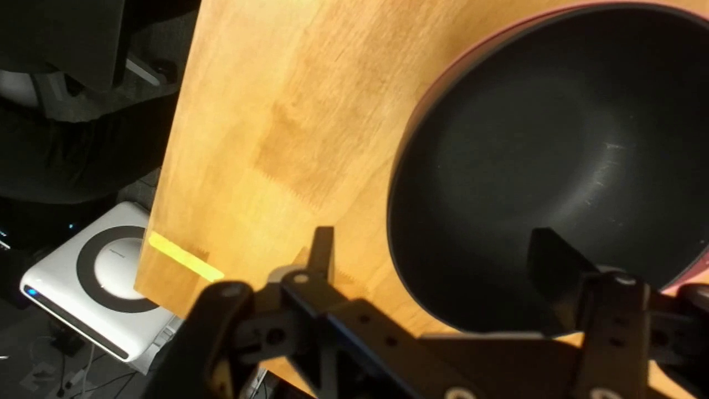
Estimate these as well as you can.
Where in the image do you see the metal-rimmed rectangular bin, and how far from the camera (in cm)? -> I don't see the metal-rimmed rectangular bin anywhere in the frame.
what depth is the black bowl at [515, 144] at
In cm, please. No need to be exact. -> 25 centimetres.
